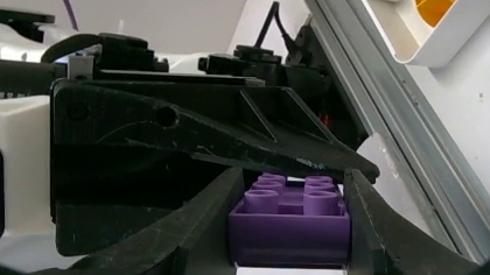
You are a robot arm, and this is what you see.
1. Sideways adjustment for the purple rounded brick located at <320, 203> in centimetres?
right by 0.8 cm
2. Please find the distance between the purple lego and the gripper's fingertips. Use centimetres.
3.4 cm
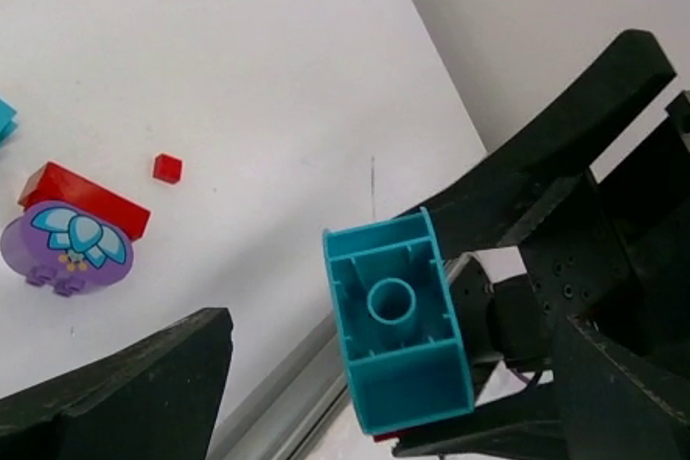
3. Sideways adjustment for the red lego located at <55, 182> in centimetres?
left by 19.5 cm
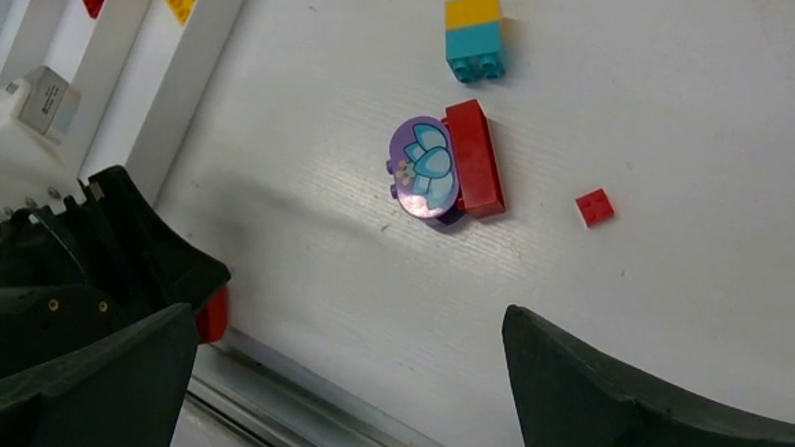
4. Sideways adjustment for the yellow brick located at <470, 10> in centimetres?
right by 6.5 cm
